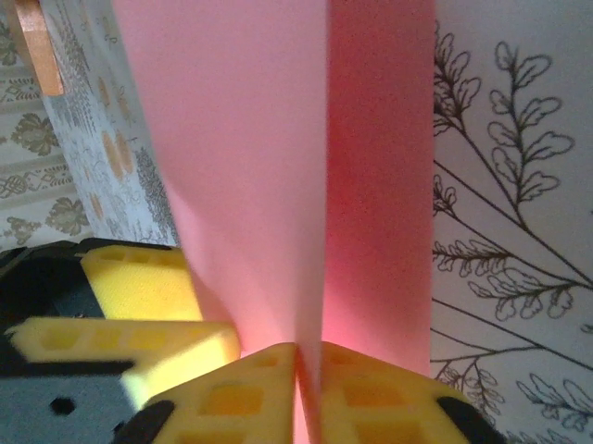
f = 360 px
what is distance of the spot at (x=214, y=344) to the camera
I need it in cm.
=> 11.2 centimeters.
what is distance of the spot at (x=403, y=152) to the camera
I need it in cm.
=> 6.7 centimeters.
what is distance of the spot at (x=314, y=244) to the camera
I need it in cm.
=> 8.2 centimeters.
